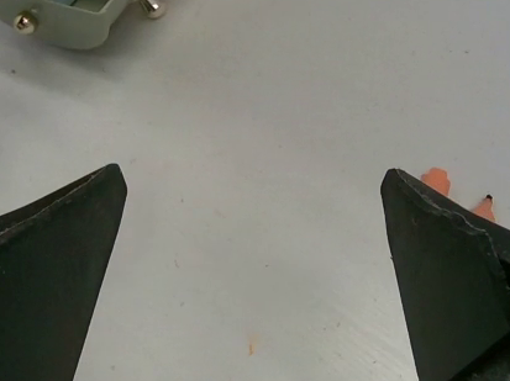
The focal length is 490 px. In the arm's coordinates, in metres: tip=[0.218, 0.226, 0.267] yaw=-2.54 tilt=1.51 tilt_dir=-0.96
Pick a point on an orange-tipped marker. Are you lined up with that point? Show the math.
Orange-tipped marker: at (435, 174)
Spot straight below the gripper: (304, 348)
Error right in the image ~ 0.112 m
Error up in the image ~ 0.127 m
Image right, in the arm's axes = (cos(yaw), sin(yaw)) = (cos(-2.54), sin(-2.54)) = (-0.824, -0.566)
Image up, in the arm's axes = (-sin(yaw), cos(yaw)) = (0.566, -0.824)
Move = error right * image right + error up * image up = 0.112 * (-0.824, -0.566) + 0.127 * (0.566, -0.824) = (-0.020, -0.168) m
New position = tip + move = (0.218, 0.226) + (-0.020, -0.168) = (0.198, 0.058) m
Length of the move = sqrt((-0.020)**2 + (-0.168)**2) = 0.169 m
Lined up (within 0.02 m)? 0.169 >= 0.02, so no
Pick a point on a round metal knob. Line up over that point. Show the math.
Round metal knob: at (26, 24)
Spot straight below the gripper: (304, 348)
Error right in the image ~ -0.268 m
Error up in the image ~ 0.293 m
Image right, in the arm's axes = (cos(yaw), sin(yaw)) = (cos(-2.54), sin(-2.54)) = (-0.824, -0.566)
Image up, in the arm's axes = (-sin(yaw), cos(yaw)) = (0.566, -0.824)
Move = error right * image right + error up * image up = -0.268 * (-0.824, -0.566) + 0.293 * (0.566, -0.824) = (0.387, -0.090) m
New position = tip + move = (0.218, 0.226) + (0.387, -0.090) = (0.605, 0.136) m
Length of the move = sqrt(0.387**2 + (-0.090)**2) = 0.397 m
Already lined up (within 0.02 m)? 0.397 >= 0.02, so no
